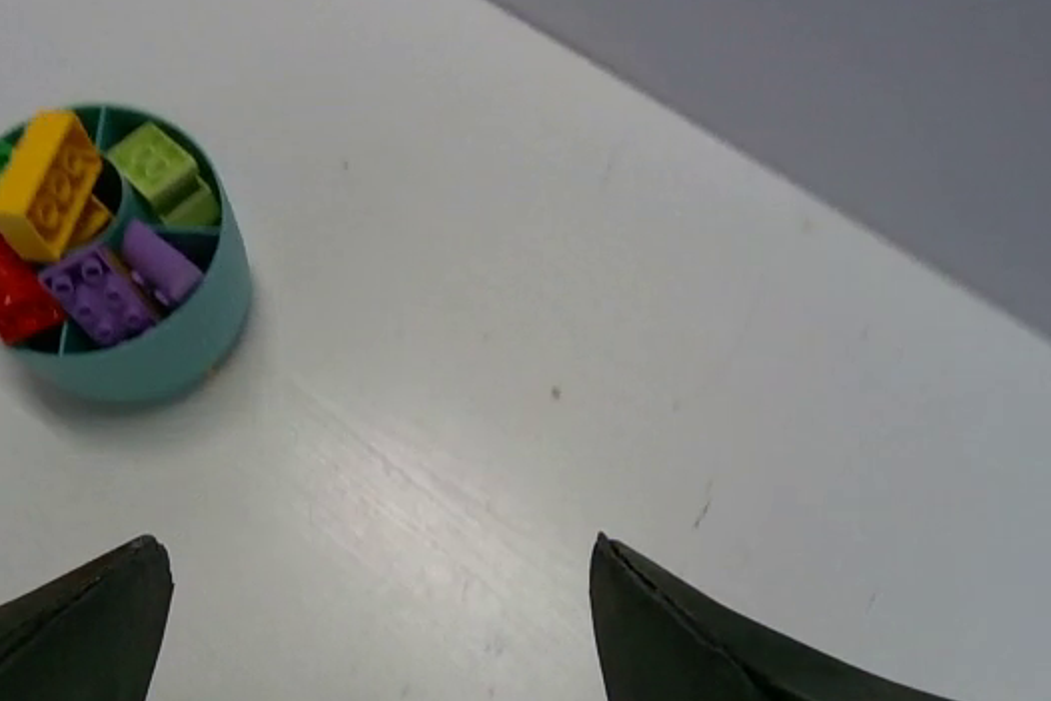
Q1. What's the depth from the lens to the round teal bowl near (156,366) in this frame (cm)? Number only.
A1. 42.1

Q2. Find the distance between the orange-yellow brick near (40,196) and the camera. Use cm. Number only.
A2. 35.7

